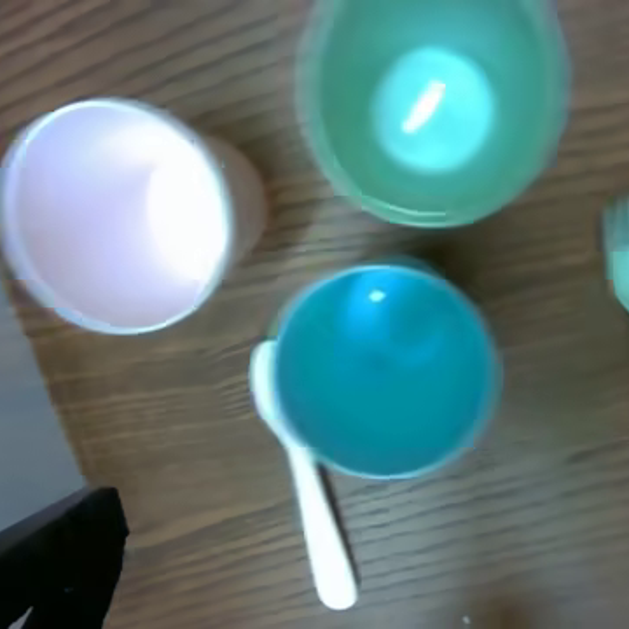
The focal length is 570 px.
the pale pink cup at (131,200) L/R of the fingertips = left
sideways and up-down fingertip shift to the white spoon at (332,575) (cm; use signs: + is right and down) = [-2.9, 18.4]
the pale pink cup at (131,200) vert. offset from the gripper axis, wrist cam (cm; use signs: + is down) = -1.7
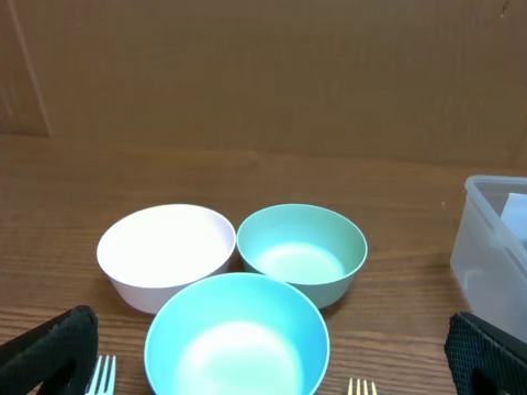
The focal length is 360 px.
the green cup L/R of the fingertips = right
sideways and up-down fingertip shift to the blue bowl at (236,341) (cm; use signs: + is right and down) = [-3.0, 15.1]
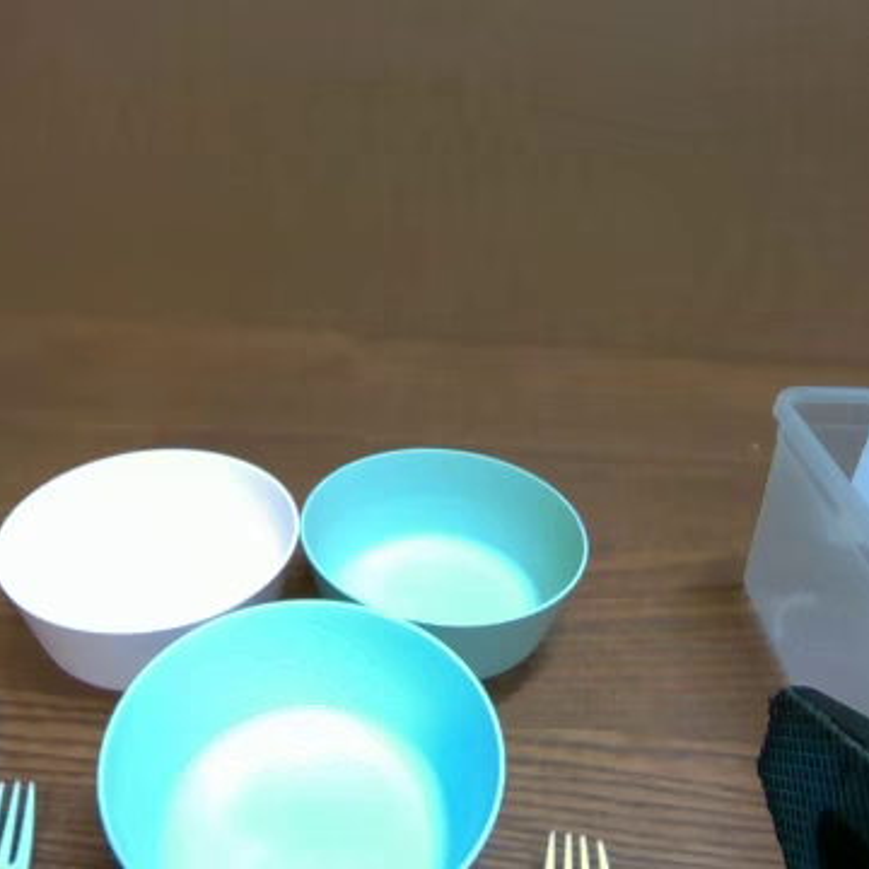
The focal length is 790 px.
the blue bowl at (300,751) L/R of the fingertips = left
